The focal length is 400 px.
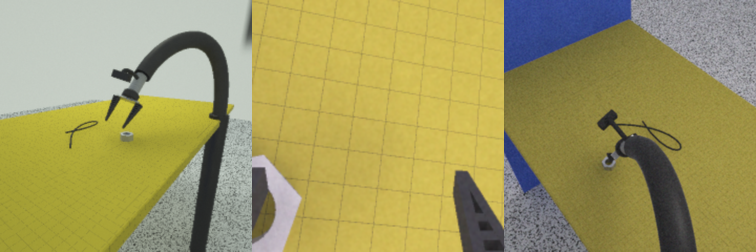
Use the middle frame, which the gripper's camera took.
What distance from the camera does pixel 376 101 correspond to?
0.192 metres

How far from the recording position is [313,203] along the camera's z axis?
18.1 centimetres

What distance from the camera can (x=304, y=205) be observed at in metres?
0.180

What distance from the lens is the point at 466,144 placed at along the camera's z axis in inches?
7.79

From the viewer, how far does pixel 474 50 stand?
0.206m

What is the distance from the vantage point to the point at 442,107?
0.198m

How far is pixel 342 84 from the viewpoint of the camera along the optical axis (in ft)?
0.624

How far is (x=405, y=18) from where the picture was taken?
0.659ft
